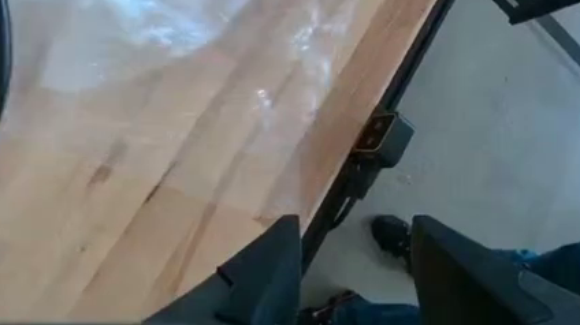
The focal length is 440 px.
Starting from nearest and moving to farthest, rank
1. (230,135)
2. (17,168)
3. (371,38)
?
1. (17,168)
2. (230,135)
3. (371,38)

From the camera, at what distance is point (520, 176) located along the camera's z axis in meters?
1.50

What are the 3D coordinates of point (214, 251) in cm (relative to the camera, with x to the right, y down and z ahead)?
(-6.6, 7.9, 39.4)

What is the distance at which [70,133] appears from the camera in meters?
0.36

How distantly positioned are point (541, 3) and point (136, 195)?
25.87 inches

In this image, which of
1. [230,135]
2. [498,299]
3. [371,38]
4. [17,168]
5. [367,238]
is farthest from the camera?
[367,238]

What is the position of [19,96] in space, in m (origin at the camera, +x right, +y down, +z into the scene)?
(-0.204, -0.050, 0.348)

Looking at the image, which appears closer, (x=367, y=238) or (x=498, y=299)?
(x=498, y=299)

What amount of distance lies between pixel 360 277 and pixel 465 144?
0.56 metres

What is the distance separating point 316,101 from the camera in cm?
43.0

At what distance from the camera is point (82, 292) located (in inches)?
14.14

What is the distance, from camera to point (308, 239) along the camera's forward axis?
42.6cm

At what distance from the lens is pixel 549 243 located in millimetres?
1544

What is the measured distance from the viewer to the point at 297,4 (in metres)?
0.42

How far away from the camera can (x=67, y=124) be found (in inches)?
14.11

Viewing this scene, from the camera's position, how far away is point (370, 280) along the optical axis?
132.3cm

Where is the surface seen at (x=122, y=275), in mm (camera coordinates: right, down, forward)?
(-136, 92, 369)

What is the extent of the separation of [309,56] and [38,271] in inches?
11.48

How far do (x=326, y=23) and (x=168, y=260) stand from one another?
0.27m

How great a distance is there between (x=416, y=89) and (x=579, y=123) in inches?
29.21

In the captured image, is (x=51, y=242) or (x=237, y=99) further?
(x=237, y=99)

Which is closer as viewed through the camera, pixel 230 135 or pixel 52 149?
pixel 52 149

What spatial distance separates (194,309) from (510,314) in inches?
1.75
